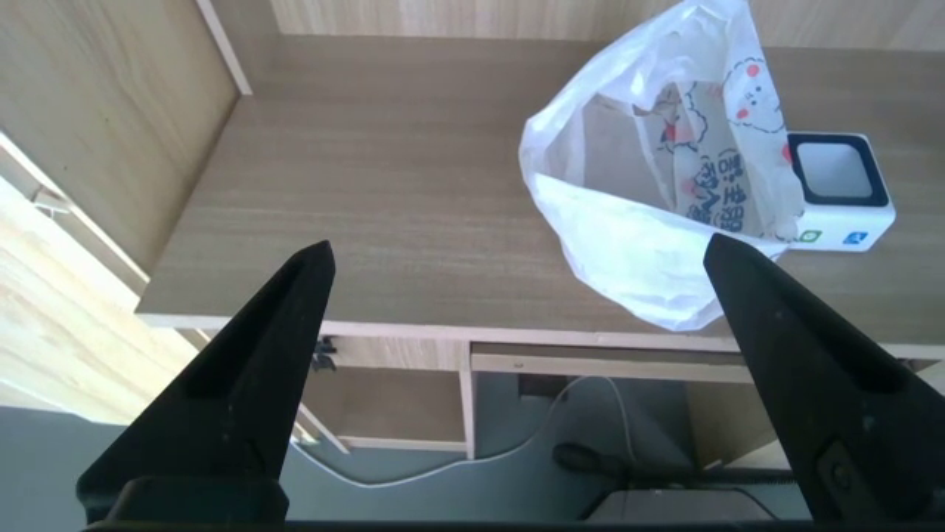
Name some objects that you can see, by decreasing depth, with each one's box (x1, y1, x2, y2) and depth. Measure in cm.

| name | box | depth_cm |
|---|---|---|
| white plastic bag | [520, 0, 803, 331] | 56.5 |
| white box | [788, 133, 895, 251] | 45.9 |

